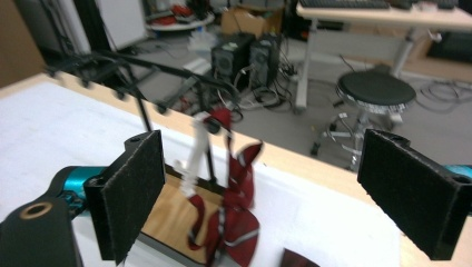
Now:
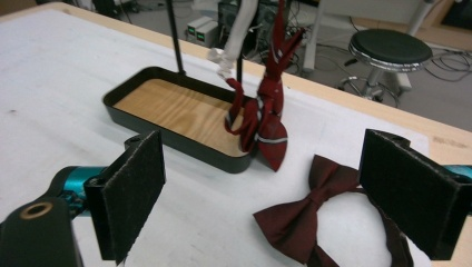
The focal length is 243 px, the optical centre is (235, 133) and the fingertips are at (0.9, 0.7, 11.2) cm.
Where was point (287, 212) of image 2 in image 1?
out of view
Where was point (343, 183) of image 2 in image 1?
out of view
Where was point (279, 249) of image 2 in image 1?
out of view
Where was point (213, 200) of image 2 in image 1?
out of view
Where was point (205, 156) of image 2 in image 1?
[176, 257]
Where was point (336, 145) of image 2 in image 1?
[307, 233]
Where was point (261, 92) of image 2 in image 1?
[223, 203]
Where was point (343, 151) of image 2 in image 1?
[313, 241]
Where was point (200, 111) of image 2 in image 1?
[177, 200]
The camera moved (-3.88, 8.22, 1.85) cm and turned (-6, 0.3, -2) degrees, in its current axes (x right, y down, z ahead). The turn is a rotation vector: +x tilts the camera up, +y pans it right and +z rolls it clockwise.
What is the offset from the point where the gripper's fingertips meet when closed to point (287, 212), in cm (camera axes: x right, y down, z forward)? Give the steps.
Match in image 1: out of view, so can't triangulate
Estimated depth ≈ 22.0 cm
Right of the camera = (x − centre x) × depth ÷ focal length = (287 − 235) × 22.0 ÷ 243 = 4.7 cm
Down from the camera = (y − centre y) × depth ÷ focal length = (212 − 133) × 22.0 ÷ 243 = 7.2 cm
From the fingertips = (right, down, depth) − fingertips = (4.7, 7.2, 22.0) − (0.9, 0.7, 11.2) = (3.8, 6.5, 10.8) cm
Between the fingers? no
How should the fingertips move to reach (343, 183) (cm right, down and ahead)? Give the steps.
Match in image 1: out of view, so can't triangulate
Estimated depth ≈ 24.0 cm
Right of the camera = (x − centre x) × depth ÷ focal length = (343 − 235) × 24.0 ÷ 243 = 10.7 cm
Down from the camera = (y − centre y) × depth ÷ focal length = (183 − 133) × 24.0 ÷ 243 = 4.9 cm
From the fingertips = (right, down, depth) − fingertips = (10.7, 4.9, 24.0) − (0.9, 0.7, 11.2) = (9.8, 4.2, 12.8) cm
Between the fingers? no
